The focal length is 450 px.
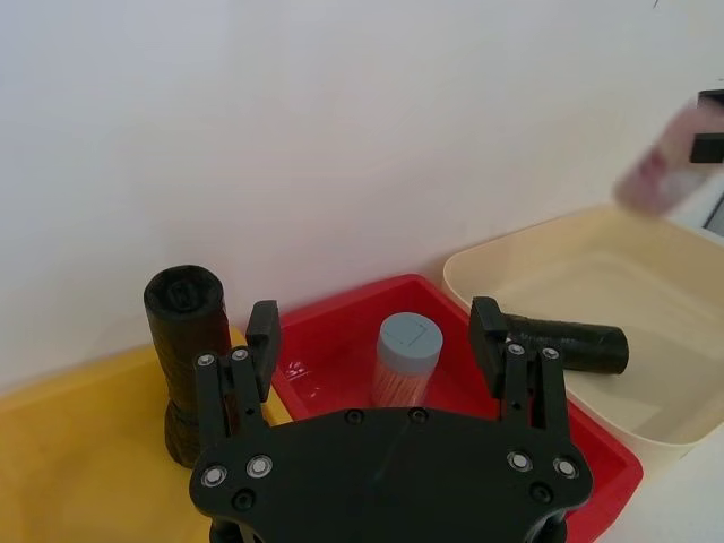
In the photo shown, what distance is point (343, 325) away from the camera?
415 mm

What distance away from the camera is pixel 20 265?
25.5 cm

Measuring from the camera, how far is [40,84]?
0.211 m

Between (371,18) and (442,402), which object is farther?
(442,402)

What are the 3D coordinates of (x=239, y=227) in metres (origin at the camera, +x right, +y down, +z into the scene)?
(-0.087, -0.032, 0.318)

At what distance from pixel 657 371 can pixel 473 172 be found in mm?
308

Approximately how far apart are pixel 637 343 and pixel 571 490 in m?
0.506

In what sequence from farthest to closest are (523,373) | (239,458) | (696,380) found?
(696,380) → (523,373) → (239,458)

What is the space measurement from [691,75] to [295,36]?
522 mm

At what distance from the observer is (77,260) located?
0.883 feet

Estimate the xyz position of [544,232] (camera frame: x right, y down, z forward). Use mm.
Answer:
(227, -50, 549)

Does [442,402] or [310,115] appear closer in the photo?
[310,115]

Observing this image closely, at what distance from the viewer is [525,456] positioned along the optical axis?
109 millimetres

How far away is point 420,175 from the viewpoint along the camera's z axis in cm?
39.1

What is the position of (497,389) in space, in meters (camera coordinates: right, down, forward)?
(0.046, 0.039, 0.149)

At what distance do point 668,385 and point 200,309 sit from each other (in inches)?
19.22

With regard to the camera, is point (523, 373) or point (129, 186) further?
point (129, 186)

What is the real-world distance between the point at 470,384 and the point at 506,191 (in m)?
0.205

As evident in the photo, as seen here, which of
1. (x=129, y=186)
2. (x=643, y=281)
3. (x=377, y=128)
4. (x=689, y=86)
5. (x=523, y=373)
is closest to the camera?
(x=523, y=373)

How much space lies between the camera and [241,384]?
14.3 centimetres

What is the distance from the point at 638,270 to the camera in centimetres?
62.5

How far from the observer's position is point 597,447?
31.0cm

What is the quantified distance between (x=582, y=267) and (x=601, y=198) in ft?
0.321
